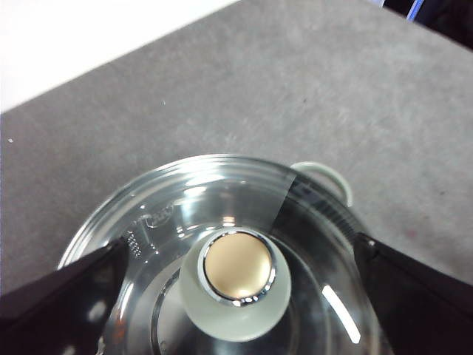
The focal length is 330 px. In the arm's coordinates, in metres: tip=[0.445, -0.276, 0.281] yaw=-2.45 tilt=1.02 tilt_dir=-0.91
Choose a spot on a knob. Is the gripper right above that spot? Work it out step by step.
Knob: at (236, 284)
Going straight down, the gripper lands at: (236, 301)
Gap right in the image ≈ 0.000 m
Gap up in the image ≈ 0.009 m
Image right, in the arm's axes = (cos(yaw), sin(yaw)) = (cos(-2.45), sin(-2.45)) = (-0.770, -0.638)
Image up, in the arm's axes = (-sin(yaw), cos(yaw)) = (0.638, -0.770)
Move = gap right × image right + gap up × image up = 0.000 × (-0.770, -0.638) + 0.009 × (0.638, -0.770) = (0.006, -0.007) m
New position = tip + move = (0.445, -0.276) + (0.006, -0.007) = (0.451, -0.283) m
Length of the move = √(0.006² + (-0.007)²) = 0.009 m
Lined up (within 0.02 m)? 0.009 < 0.02, so yes
